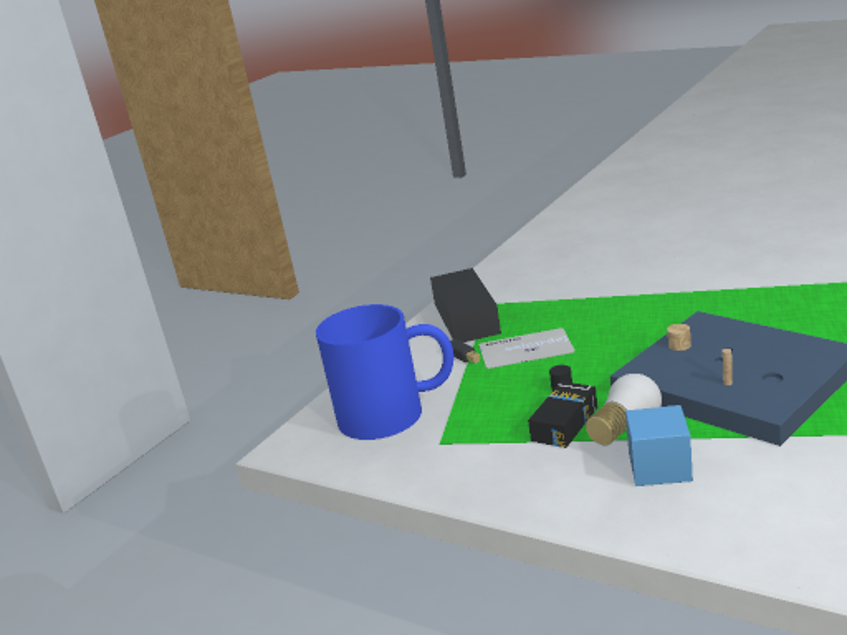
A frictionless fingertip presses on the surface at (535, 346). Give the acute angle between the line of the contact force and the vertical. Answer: Roughly 0 deg
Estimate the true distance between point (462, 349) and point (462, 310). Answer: Roughly 5.1 cm
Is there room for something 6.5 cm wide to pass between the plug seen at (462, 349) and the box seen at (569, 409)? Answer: Yes
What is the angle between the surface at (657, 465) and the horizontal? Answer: Roughly 90 deg
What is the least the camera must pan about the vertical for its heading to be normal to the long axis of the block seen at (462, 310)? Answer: Roughly 79 deg
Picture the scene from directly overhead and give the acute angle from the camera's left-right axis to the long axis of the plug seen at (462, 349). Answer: Roughly 57 deg
